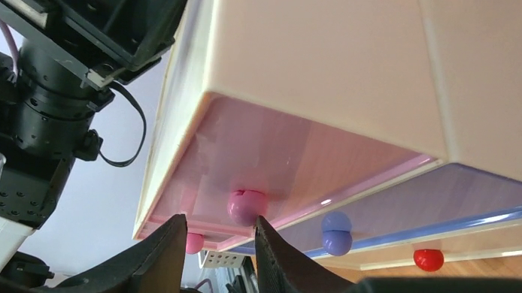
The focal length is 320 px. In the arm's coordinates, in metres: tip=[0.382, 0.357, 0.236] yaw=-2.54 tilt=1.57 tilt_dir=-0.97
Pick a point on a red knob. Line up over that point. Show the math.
Red knob: pixel (427, 257)
Going straight down, the gripper lands at: (230, 224)
Gap right in the picture: about -0.017 m, after correcting for the viewing angle (in raw pixels, the point is right of the landing spot)
Gap up in the picture: about 0.024 m, after correcting for the viewing angle (in raw pixels, the point is below the landing spot)
Picture right, in the arm's axes = (cos(yaw), sin(yaw)) = (cos(-2.54), sin(-2.54)) = (-0.824, -0.566)
Picture up, in the arm's axes = (-sin(yaw), cos(yaw)) = (0.566, -0.824)
Move = gap right * picture right + gap up * picture up = -0.017 * (-0.824, -0.566) + 0.024 * (0.566, -0.824) = (0.028, -0.010) m
New position = tip + move = (0.382, 0.357) + (0.028, -0.010) = (0.410, 0.347) m
Length of the move = sqrt(0.028^2 + (-0.010)^2) = 0.030 m
Lined up before the move (within 0.02 m)? 0.030 >= 0.02, so no
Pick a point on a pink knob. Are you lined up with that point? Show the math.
Pink knob: pixel (248, 203)
Going straight down, the gripper lands at: (230, 224)
Gap right in the picture: about 0.014 m
Gap up in the picture: about 0.004 m
Picture right, in the arm's axes = (cos(yaw), sin(yaw)) = (cos(-2.54), sin(-2.54)) = (-0.824, -0.566)
Picture up, in the arm's axes = (-sin(yaw), cos(yaw)) = (0.566, -0.824)
Move = gap right * picture right + gap up * picture up = 0.014 * (-0.824, -0.566) + 0.004 * (0.566, -0.824) = (-0.009, -0.011) m
New position = tip + move = (0.382, 0.357) + (-0.009, -0.011) = (0.373, 0.346) m
Length of the move = sqrt((-0.009)^2 + (-0.011)^2) = 0.014 m
Lined up (within 0.02 m)? 0.014 < 0.02, so yes
